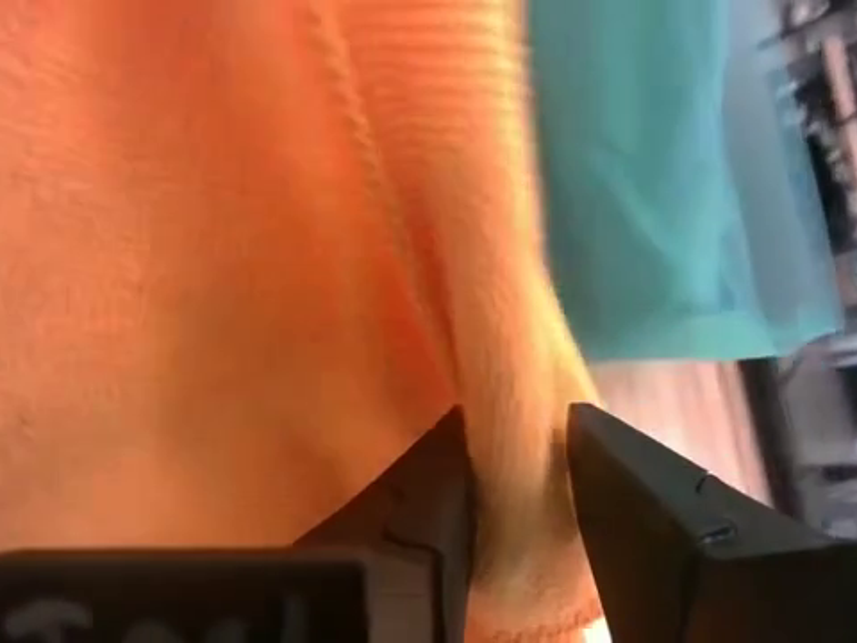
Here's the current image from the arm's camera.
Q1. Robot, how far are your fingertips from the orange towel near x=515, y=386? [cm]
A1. 1.8 cm.

